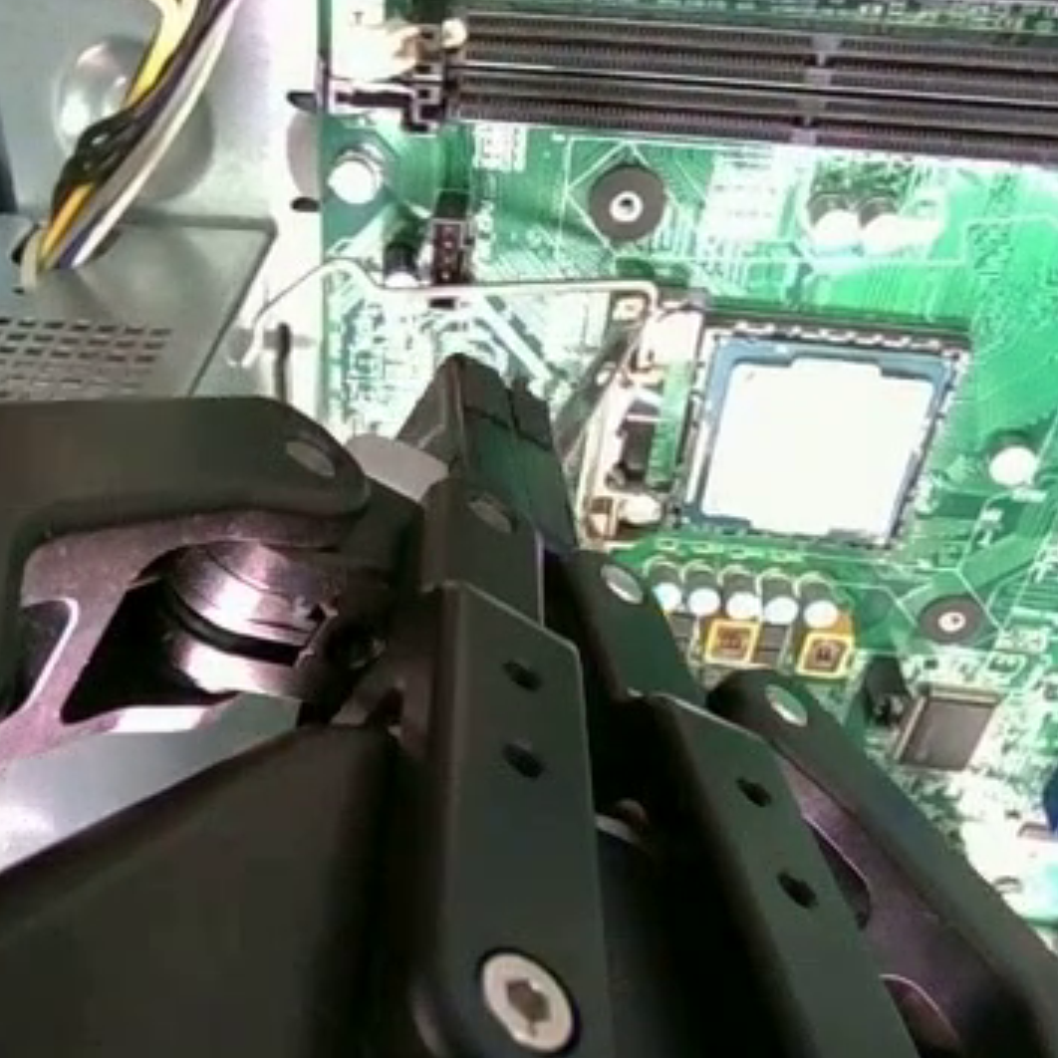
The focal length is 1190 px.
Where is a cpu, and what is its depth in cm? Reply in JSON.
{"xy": [811, 440], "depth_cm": 20.4}
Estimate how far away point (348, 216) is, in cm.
19.6
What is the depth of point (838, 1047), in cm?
7.7
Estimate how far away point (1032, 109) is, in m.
0.166
